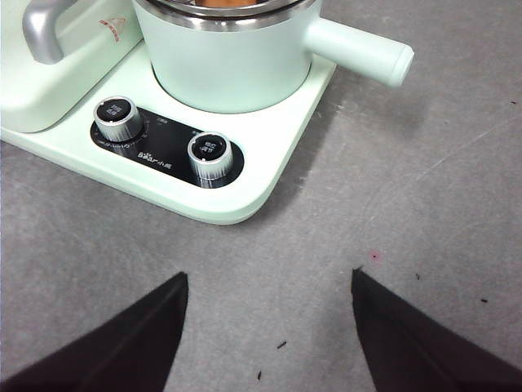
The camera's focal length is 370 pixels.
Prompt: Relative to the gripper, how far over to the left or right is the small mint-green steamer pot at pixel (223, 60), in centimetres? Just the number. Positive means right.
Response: -3.3

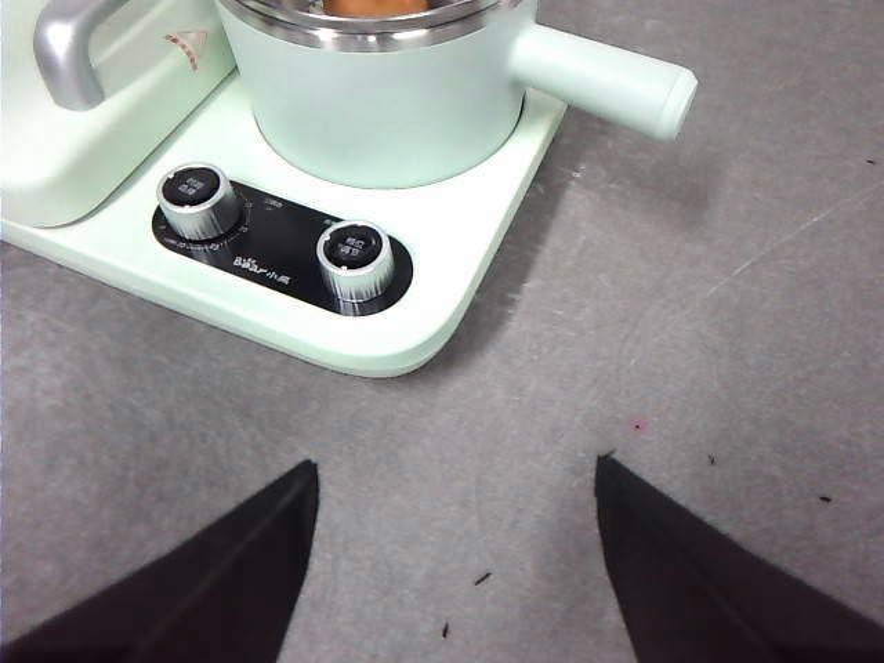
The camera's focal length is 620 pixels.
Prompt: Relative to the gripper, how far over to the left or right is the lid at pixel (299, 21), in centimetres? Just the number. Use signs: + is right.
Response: -6.3

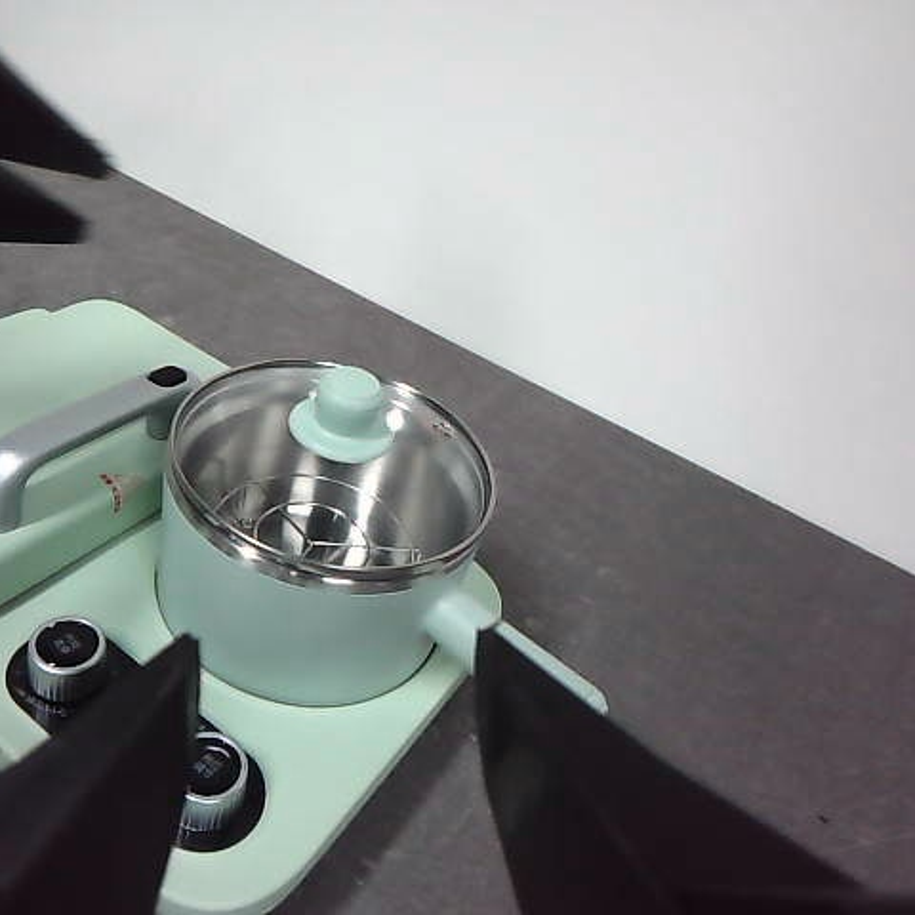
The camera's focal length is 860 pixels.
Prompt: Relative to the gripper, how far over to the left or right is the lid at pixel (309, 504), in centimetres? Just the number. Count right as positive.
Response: -1.4

